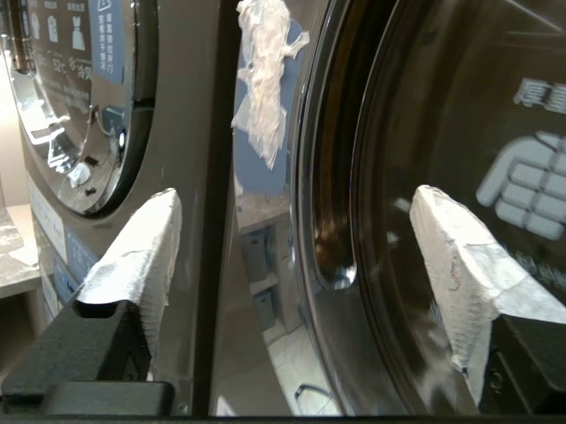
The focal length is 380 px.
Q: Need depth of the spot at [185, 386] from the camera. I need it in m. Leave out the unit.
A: 0.511
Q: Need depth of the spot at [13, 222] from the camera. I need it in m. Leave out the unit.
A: 1.238
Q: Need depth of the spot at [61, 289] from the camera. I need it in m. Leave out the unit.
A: 0.775
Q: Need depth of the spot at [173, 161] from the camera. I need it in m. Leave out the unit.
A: 0.399
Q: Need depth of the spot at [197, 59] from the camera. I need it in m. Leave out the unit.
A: 0.357
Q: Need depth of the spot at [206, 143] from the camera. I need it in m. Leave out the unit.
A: 0.386
